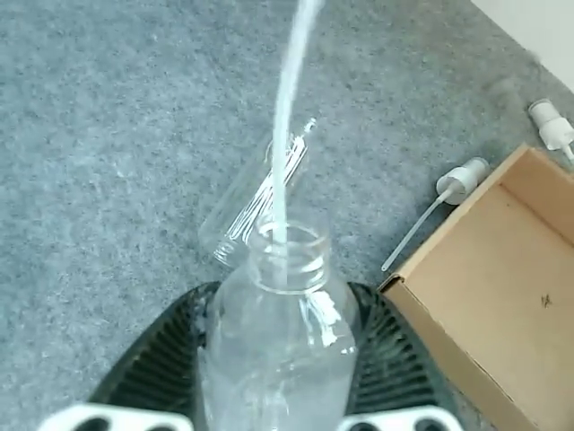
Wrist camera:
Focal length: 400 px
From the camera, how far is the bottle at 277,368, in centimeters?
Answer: It's 10.3 cm away.
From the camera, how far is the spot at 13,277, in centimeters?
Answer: The camera is 22.6 cm from the spot at 13,277.
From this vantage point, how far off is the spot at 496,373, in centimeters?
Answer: 24.5 cm.
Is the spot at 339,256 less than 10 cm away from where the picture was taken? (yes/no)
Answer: no
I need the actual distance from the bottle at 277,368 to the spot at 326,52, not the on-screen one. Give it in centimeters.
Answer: It comes to 30.2 cm.
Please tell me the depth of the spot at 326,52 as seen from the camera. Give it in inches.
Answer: About 13.6 in from the camera.
